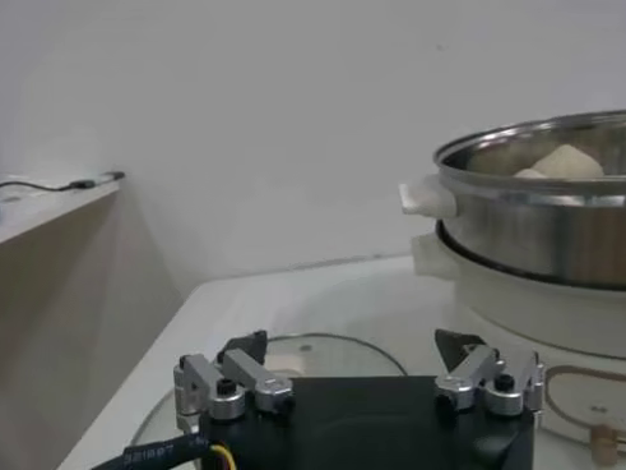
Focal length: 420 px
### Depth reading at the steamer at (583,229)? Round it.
0.26 m

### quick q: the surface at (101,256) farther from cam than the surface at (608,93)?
yes

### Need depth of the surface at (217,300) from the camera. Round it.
0.69 m

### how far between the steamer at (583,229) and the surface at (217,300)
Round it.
0.56 m

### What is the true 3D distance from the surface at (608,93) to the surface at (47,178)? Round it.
0.93 m

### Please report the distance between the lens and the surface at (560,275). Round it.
0.28 m

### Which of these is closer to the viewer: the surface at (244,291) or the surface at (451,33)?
the surface at (451,33)

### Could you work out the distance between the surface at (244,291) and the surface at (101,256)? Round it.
0.30 m

